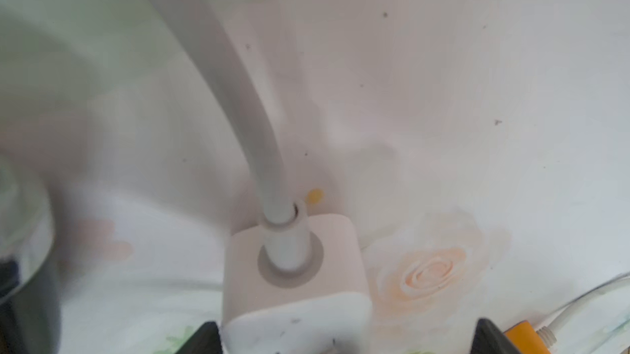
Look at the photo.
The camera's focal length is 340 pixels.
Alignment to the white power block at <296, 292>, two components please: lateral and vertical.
The move is 0.013 meters to the left and 0.021 meters up.
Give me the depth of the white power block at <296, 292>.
It's 0.084 meters away.
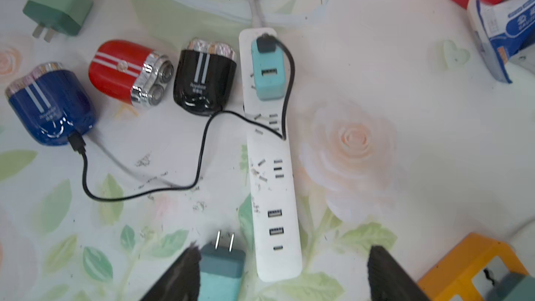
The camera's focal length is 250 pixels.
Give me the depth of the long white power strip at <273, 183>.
It's 0.232 meters away.
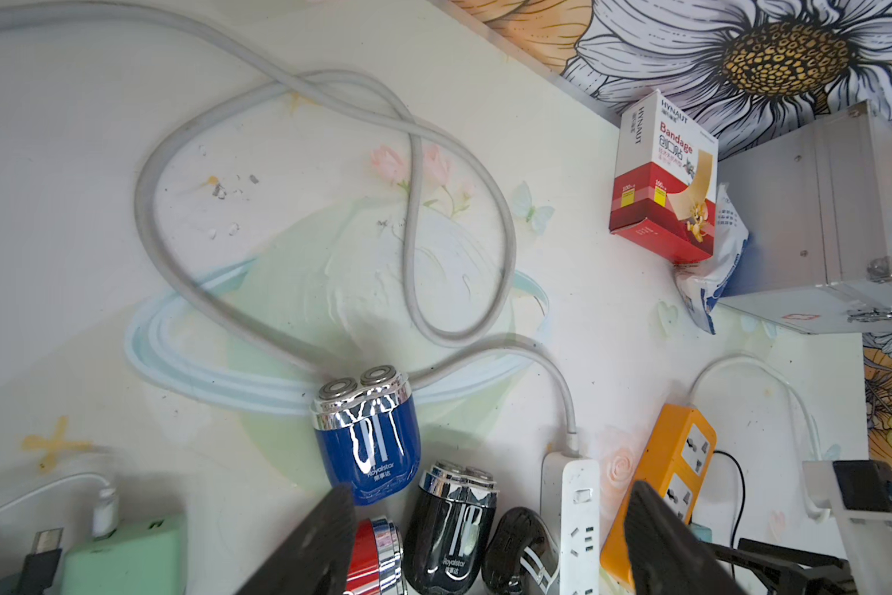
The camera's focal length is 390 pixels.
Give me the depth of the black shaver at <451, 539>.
It's 0.240 meters away.
